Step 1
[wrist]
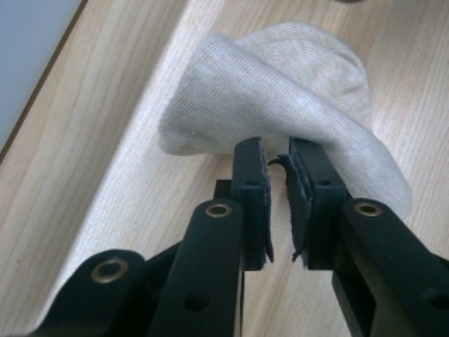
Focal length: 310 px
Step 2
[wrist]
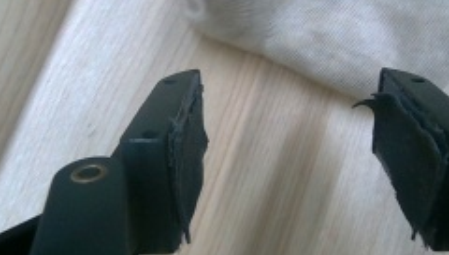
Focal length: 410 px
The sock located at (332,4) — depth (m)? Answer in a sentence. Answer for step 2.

It's 0.12 meters away.

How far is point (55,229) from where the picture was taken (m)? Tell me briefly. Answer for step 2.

Roughly 0.06 meters.

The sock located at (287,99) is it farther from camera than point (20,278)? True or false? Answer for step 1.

false

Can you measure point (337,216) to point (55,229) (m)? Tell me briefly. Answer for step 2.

About 0.09 meters.

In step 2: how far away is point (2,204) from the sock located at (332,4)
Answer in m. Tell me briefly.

Best guess: 0.12 meters.

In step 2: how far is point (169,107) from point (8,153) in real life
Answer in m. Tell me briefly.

Looks like 0.07 meters.

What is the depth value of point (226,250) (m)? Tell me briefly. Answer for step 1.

Looks like 0.06 meters.

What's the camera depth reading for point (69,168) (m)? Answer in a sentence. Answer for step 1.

That's 0.14 meters.

